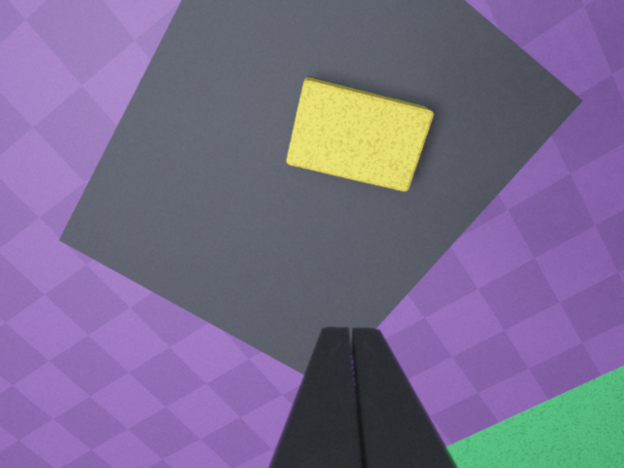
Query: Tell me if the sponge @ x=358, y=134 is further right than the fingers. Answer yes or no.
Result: yes
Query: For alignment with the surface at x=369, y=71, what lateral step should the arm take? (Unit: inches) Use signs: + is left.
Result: -1.0
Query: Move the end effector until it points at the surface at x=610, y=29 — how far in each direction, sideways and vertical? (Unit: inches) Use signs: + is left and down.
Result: [-7.6, -3.0]
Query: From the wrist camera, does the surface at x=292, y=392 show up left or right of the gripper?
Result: left
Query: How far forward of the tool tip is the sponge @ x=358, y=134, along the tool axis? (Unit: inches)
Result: 8.5
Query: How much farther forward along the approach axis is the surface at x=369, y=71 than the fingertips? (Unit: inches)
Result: 9.7
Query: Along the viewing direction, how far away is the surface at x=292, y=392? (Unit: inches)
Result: 18.2
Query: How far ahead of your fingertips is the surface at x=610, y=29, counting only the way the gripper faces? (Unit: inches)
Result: 9.9
